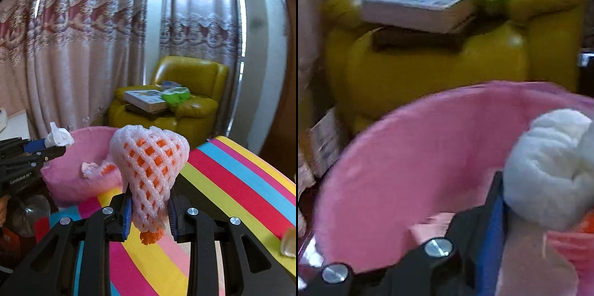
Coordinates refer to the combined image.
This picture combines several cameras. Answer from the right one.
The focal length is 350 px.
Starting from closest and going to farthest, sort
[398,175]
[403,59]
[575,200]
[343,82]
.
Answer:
[575,200] < [398,175] < [403,59] < [343,82]

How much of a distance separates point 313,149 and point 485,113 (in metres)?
1.01

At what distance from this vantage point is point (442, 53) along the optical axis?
969mm

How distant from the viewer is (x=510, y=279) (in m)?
0.11

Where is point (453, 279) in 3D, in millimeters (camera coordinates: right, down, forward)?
(0, 31, 80)

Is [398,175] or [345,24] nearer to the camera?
[398,175]

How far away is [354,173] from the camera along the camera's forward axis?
0.29m

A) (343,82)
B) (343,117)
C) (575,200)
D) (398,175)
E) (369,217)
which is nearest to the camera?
(575,200)

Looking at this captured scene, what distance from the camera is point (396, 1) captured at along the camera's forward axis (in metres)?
0.94

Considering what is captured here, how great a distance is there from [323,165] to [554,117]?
1247 millimetres

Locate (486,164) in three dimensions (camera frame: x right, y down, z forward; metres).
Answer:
(0.042, 0.016, 0.362)

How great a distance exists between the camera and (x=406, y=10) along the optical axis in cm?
92.4

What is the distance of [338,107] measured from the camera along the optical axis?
1.25 meters

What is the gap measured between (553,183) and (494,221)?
0.02 meters

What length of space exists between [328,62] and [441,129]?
98.0cm

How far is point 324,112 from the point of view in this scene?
1361 millimetres

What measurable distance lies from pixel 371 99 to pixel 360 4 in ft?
0.96

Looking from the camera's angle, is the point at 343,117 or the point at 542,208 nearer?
the point at 542,208

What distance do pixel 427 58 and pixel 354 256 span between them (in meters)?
0.80

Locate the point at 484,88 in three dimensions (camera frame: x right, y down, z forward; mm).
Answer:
(36, -55, 325)

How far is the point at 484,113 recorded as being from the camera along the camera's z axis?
0.34 meters

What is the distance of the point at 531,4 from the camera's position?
86.7 centimetres

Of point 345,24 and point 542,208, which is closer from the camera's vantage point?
point 542,208
